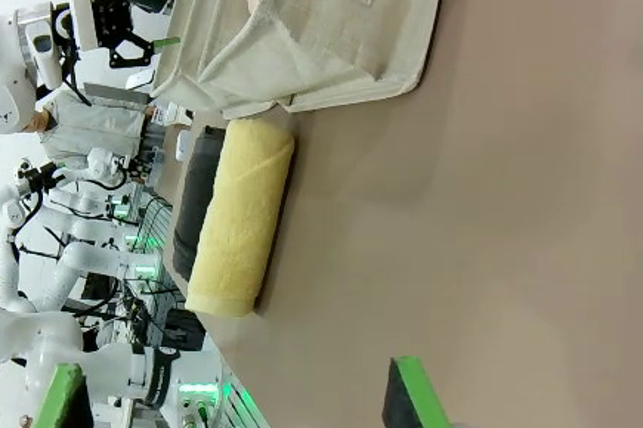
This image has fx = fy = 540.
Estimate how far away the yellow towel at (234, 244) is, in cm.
57.3
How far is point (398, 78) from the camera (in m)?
0.370
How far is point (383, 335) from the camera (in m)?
0.361
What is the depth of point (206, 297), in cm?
57.0
